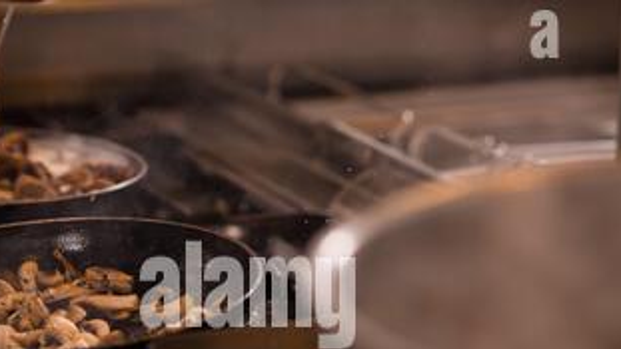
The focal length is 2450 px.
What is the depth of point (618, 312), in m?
1.257
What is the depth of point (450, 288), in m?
1.224
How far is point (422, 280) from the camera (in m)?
1.215
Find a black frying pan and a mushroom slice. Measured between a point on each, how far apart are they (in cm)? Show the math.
Black frying pan: at (8, 250), depth ~ 170.5 cm
Mushroom slice: at (110, 304), depth ~ 165.6 cm
Difference across the image ~ 8.3 cm
Depth difference = 170.5 - 165.6 = 4.9 cm
Distance = sqrt(difference across the image**2 + depth difference**2) = sqrt(8.3**2 + 4.9**2) = 9.6 cm
